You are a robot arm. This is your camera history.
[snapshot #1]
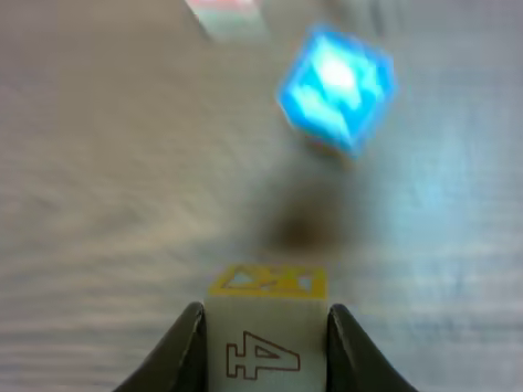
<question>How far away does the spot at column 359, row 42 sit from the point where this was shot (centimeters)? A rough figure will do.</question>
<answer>15 centimetres</answer>
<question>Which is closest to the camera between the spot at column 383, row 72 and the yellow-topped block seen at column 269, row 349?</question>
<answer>the yellow-topped block seen at column 269, row 349</answer>
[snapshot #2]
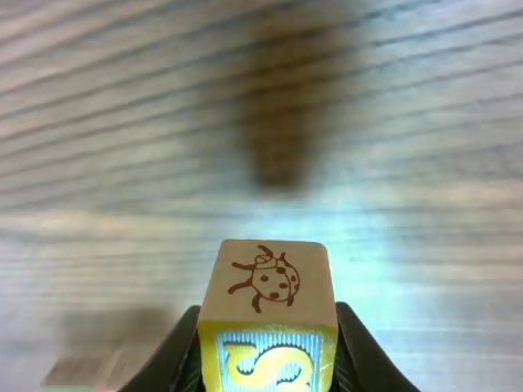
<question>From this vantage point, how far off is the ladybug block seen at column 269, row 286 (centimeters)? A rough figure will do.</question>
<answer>9 centimetres</answer>
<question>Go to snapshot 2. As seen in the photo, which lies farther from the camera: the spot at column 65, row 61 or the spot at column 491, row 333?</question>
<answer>the spot at column 491, row 333</answer>
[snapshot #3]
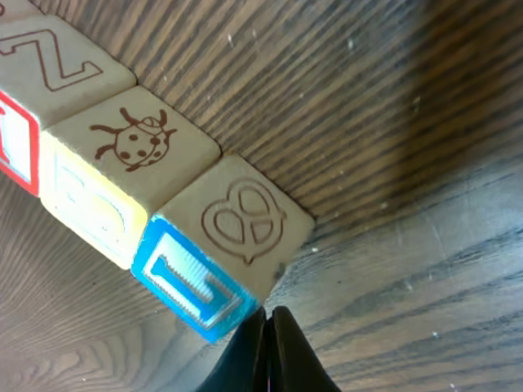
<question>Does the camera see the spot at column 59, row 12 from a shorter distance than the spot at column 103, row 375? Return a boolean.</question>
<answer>true</answer>
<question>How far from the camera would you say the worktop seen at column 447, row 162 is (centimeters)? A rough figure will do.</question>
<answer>7 centimetres</answer>
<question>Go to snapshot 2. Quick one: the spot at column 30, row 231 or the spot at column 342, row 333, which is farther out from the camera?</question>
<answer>the spot at column 30, row 231</answer>
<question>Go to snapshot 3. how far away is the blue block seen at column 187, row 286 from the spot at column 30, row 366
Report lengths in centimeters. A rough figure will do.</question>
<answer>41 centimetres</answer>
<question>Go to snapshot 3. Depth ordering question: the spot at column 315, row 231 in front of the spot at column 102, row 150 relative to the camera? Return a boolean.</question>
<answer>false</answer>
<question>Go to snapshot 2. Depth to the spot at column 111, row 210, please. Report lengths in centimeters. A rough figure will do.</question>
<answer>15 centimetres</answer>
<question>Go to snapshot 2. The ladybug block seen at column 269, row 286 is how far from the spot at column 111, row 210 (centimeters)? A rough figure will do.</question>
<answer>9 centimetres</answer>
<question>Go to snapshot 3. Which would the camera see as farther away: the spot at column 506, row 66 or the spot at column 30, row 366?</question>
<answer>the spot at column 30, row 366</answer>
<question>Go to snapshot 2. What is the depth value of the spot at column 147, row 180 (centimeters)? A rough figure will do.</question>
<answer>14 centimetres</answer>
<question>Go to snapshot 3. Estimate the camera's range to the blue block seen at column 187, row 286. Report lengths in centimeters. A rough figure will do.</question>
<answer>8 centimetres</answer>
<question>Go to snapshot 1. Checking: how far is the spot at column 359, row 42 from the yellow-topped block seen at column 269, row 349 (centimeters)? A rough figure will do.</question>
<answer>13 centimetres</answer>
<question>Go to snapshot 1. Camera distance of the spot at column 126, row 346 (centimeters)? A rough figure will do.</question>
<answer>17 centimetres</answer>
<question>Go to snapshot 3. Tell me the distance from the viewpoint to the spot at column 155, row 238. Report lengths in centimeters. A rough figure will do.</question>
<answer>8 centimetres</answer>
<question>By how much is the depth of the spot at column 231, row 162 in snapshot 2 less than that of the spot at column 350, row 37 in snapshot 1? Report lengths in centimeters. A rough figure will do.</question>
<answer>2 centimetres</answer>
